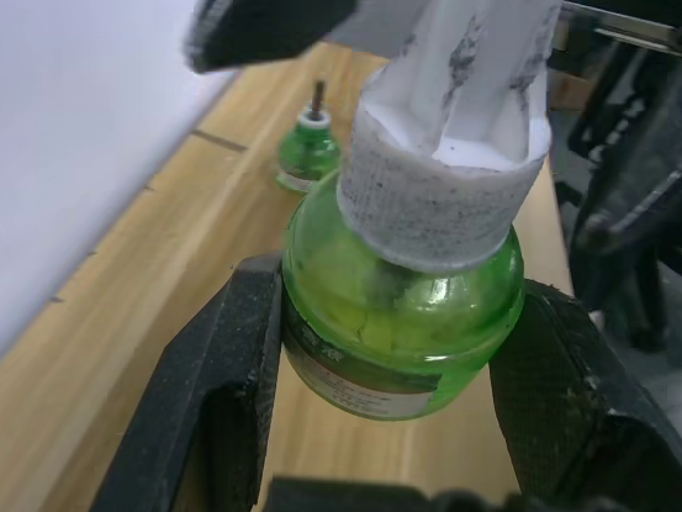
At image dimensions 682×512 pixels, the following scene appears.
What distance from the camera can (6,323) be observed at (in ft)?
0.829

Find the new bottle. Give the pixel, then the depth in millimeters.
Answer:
(398, 315), 69 millimeters

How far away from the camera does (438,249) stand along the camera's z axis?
0.063 m

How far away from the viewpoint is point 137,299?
280 mm

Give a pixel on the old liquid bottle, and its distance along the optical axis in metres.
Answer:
[308, 148], 0.329 metres

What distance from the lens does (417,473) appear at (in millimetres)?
230

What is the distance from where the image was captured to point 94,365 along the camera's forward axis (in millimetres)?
249

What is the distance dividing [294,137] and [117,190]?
0.124m

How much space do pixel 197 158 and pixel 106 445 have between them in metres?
0.223

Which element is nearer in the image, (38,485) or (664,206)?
(664,206)

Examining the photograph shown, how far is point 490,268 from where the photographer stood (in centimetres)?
7.0

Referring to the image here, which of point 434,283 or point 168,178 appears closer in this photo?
point 434,283

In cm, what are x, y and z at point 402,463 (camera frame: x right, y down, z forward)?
(2.9, 9.9, 23.3)

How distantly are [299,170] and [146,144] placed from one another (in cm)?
11.7

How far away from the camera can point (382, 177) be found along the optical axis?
0.060 meters

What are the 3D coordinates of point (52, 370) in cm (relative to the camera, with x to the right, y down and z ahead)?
(-14.6, 5.8, 24.6)

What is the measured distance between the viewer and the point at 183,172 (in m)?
0.362

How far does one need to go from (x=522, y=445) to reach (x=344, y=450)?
171 mm

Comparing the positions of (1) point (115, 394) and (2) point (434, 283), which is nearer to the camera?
(2) point (434, 283)
